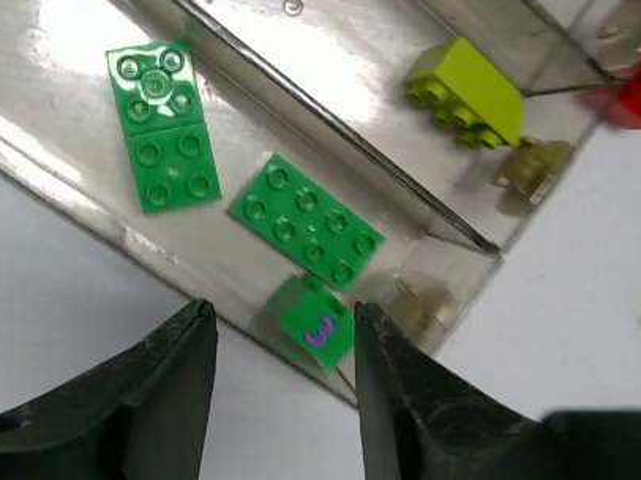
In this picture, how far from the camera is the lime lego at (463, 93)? Roughly 25.2 cm.
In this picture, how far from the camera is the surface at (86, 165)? Roughly 25.2 cm.
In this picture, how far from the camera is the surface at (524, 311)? Roughly 31.5 cm.
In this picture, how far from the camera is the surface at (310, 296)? Roughly 25.1 cm.
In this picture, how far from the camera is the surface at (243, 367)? Roughly 28.2 cm.
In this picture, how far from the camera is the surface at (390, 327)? Roughly 12.4 cm.
